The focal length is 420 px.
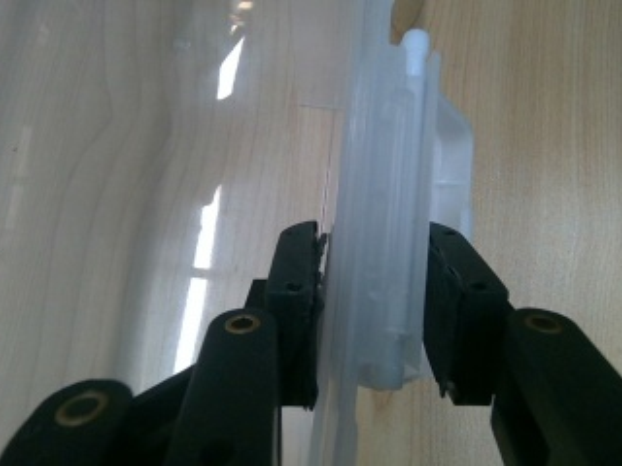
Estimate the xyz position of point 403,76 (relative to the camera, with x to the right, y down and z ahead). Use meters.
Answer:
(0.018, -0.031, 0.083)

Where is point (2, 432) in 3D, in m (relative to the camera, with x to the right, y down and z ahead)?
(-0.113, 0.073, 0.157)

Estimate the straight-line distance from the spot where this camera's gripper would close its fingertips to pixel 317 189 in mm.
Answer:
65

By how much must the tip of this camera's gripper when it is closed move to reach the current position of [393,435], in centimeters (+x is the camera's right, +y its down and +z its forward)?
(1.8, 6.9, 4.4)

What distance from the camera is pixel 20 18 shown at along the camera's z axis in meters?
0.182

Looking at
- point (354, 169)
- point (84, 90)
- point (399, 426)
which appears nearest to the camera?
point (354, 169)

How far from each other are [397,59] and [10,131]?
6.57 inches

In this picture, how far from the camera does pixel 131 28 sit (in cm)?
18.2

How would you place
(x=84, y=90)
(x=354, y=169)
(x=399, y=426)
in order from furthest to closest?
(x=84, y=90) > (x=399, y=426) > (x=354, y=169)

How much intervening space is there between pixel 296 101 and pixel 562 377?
0.148 meters

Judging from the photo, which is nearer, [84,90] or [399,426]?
[399,426]

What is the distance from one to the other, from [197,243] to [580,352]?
0.450 ft

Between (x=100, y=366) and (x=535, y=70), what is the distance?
0.709 feet

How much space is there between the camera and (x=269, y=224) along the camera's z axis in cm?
16.9

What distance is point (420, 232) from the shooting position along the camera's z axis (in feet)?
0.260

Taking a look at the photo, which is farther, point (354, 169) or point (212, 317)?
point (212, 317)

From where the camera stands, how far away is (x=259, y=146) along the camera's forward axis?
17.4 centimetres

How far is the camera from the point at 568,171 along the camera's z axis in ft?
0.569

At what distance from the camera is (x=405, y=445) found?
15.6 cm

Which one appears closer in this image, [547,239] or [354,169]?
[354,169]

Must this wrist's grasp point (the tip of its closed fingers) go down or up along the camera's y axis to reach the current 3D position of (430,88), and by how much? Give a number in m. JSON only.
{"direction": "up", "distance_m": 0.037}

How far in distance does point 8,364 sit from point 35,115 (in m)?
0.099

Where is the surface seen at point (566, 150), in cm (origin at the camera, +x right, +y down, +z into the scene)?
(10.8, -3.5, 17.5)

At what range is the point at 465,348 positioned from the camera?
0.073m

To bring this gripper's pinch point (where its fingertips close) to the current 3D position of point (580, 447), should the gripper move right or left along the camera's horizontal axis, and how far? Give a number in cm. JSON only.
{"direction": "right", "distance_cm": 1.8}

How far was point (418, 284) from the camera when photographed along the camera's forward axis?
0.255 ft

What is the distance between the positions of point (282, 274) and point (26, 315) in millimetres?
135
